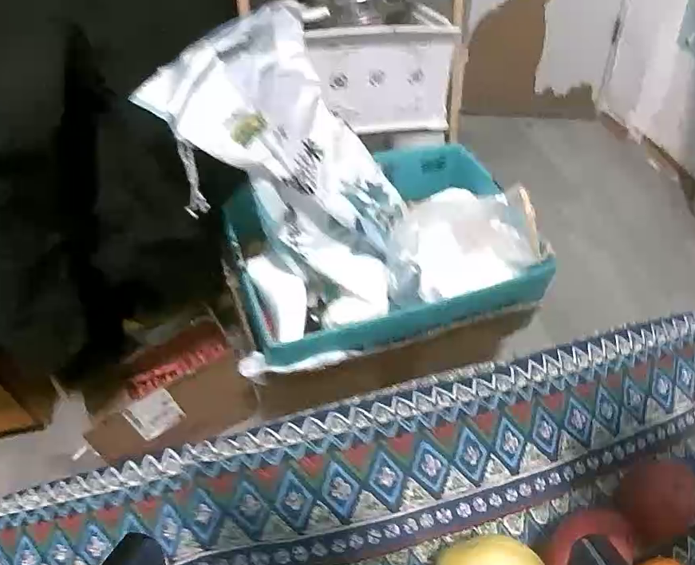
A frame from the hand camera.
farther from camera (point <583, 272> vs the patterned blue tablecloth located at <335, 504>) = point <583, 272>
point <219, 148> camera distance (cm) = 42.4
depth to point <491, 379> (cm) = 39.5
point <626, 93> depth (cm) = 150.8
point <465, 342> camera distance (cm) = 56.2
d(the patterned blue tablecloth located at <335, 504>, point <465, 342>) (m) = 0.289
